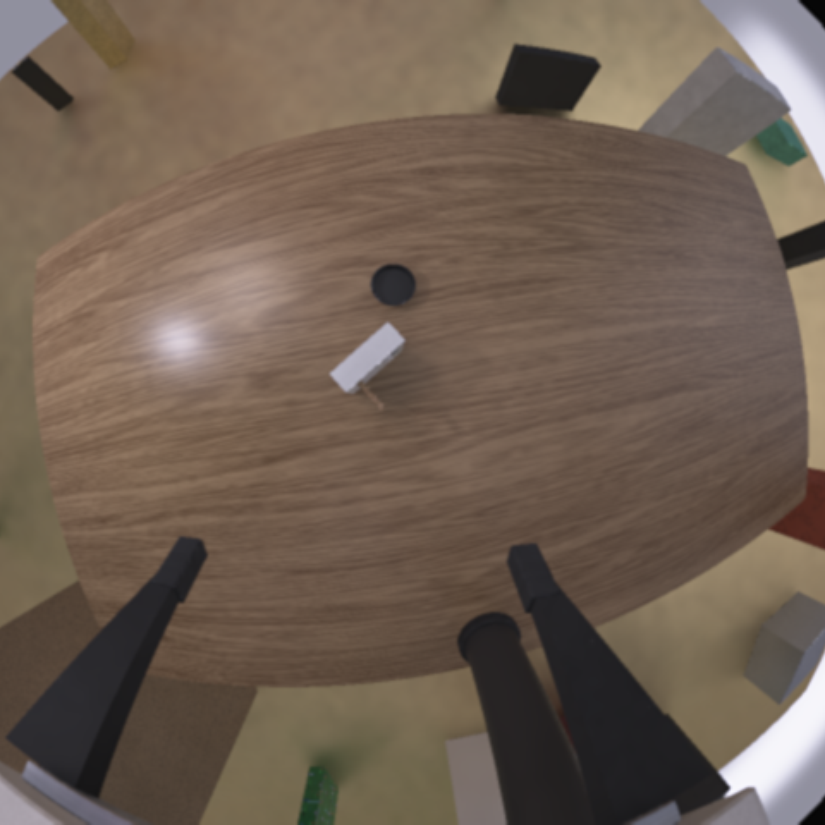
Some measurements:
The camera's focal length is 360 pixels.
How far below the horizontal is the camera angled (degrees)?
86
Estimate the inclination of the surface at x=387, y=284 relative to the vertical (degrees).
89
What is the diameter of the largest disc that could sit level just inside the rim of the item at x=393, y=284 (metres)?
0.051
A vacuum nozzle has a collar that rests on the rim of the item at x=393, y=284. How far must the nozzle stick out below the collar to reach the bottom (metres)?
0.010
